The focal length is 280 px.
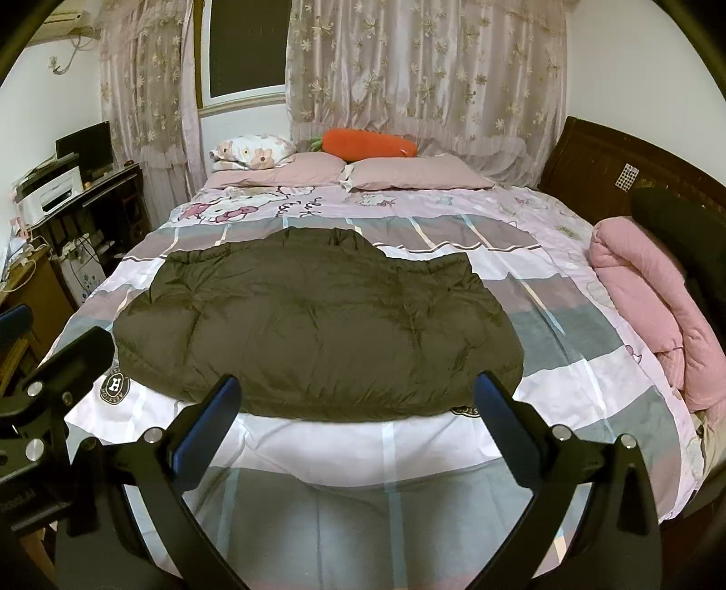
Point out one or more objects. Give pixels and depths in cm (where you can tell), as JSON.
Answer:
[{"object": "dark olive puffy jacket", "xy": [318, 327], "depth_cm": 31.3}, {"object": "rolled pink quilt", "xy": [654, 291]}]

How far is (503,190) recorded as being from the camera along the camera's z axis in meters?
1.196

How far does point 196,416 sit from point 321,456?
0.903 feet

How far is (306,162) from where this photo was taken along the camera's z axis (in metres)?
1.145

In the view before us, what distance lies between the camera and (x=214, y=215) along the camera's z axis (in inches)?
33.99

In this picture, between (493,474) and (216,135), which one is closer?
(493,474)

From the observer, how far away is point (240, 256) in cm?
38.0

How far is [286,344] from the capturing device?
0.976ft

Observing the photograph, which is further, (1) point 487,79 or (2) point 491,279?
(1) point 487,79

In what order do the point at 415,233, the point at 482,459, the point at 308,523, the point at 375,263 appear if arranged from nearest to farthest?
the point at 308,523 → the point at 482,459 → the point at 375,263 → the point at 415,233

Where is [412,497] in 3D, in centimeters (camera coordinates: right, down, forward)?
(6.0, 23.5, 25.8)

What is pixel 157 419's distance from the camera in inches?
11.76

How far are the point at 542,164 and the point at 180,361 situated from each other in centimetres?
191.1

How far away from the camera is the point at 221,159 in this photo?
107.0cm

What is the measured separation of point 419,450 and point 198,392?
0.285 m

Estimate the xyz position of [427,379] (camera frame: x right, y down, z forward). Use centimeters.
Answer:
(7.5, 9.4, 29.8)

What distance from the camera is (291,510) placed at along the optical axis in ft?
0.791

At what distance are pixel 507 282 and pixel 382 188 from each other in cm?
67.6
